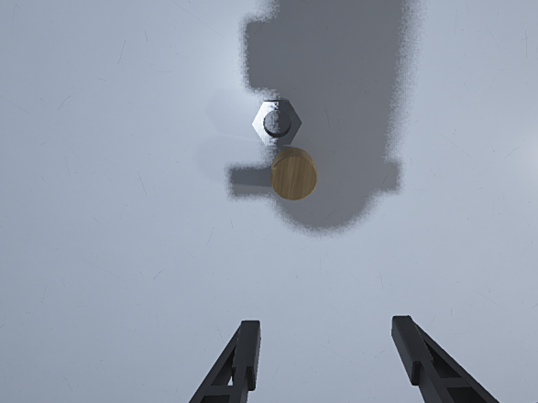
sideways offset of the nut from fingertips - 0.027m to the left
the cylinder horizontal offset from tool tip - 0.009m to the left
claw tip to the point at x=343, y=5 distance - 0.265m
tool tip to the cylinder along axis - 0.189m
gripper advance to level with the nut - 0.201m
